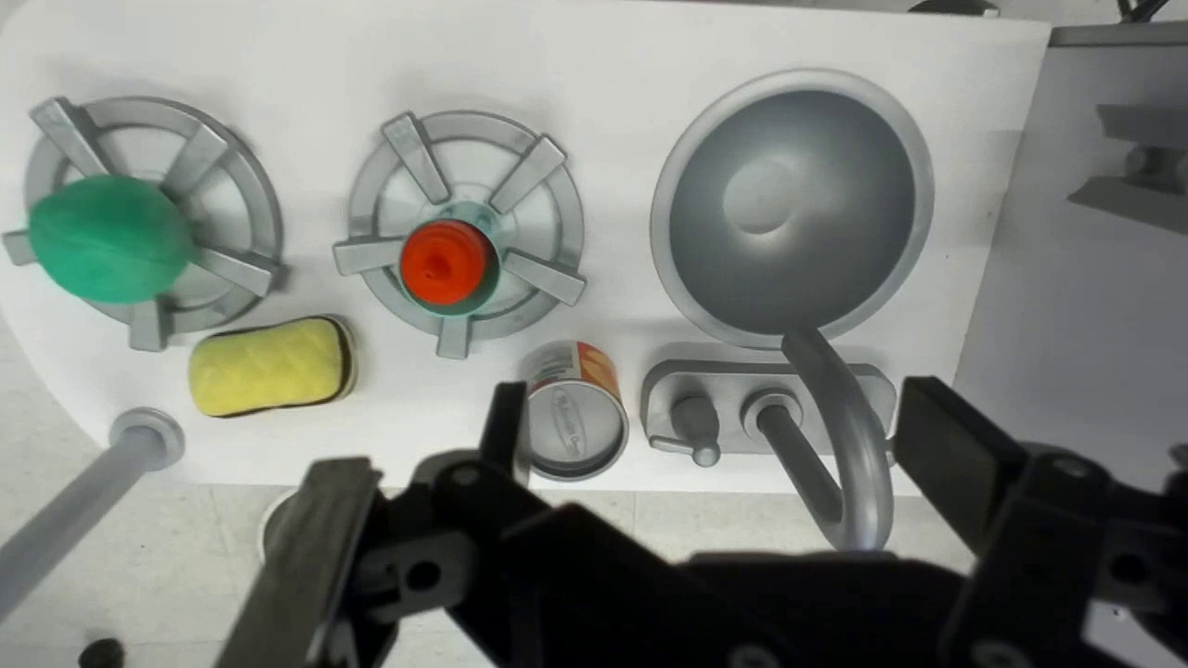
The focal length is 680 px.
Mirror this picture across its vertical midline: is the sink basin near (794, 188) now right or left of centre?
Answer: left
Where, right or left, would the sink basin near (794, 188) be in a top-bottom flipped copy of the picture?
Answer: right
